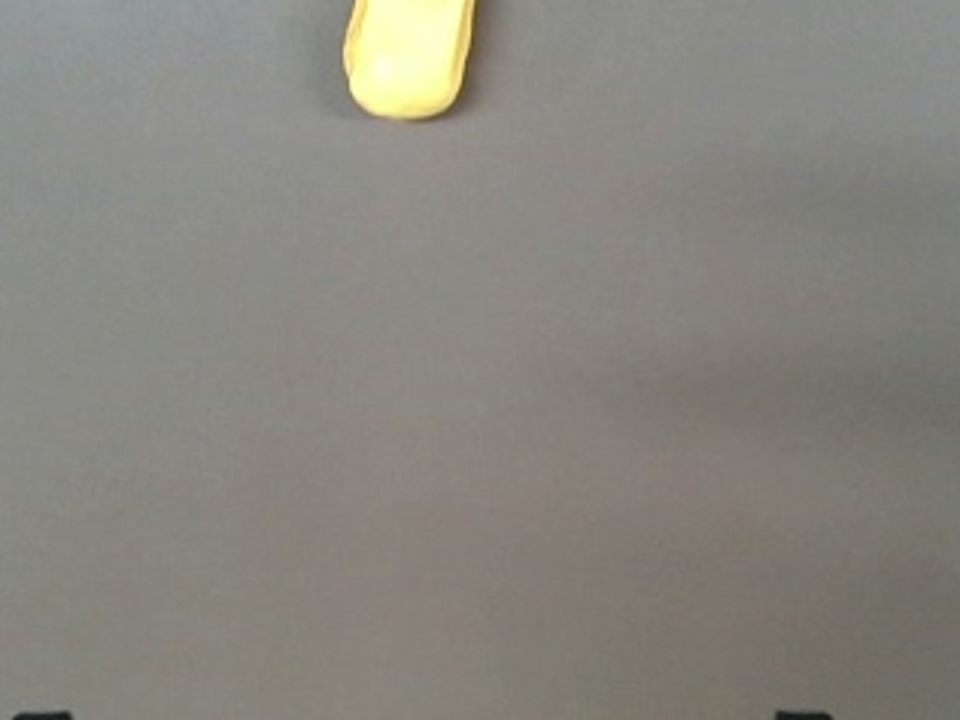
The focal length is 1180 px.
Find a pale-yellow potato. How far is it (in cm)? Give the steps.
Pixel: (417, 22)
Edges: (353, 6), (475, 30)
Size in pixels = √((475 − 353)² + (30 − 6)²) = 124 px
Real size ≈ 5.7 cm
Depth = focal length × real size / size in pixels = 1180 × 5.7 / 124 = 54.2 cm
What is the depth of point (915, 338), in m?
0.608
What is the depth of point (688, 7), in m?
0.572
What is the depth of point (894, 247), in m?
0.596
